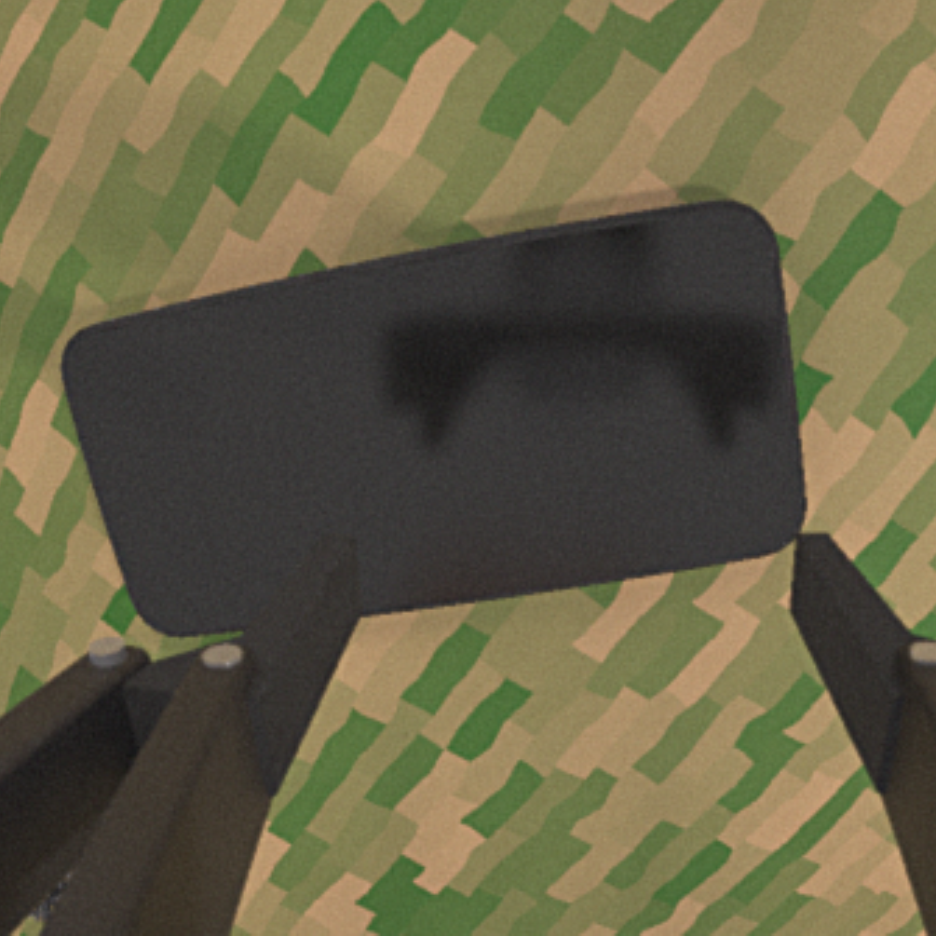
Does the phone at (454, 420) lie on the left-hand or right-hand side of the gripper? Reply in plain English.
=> With the gripper as reference, the phone at (454, 420) sits to the left.
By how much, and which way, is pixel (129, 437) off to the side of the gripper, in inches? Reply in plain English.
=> The side offset from the fingertips to pixel (129, 437) works out to 3.8 in left.
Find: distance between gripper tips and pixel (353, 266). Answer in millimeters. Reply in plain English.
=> The distance separating pixel (353, 266) from the fingertips is 77 mm.
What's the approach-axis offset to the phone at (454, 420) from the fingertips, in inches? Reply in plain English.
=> Along where the gripper points, the separation between its tips and the phone at (454, 420) is 1.7 in.
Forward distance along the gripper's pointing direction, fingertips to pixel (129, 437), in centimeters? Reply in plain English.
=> Pixel (129, 437) lies ahead of the gripper tips, along the gripper axis, by 4.5 cm.
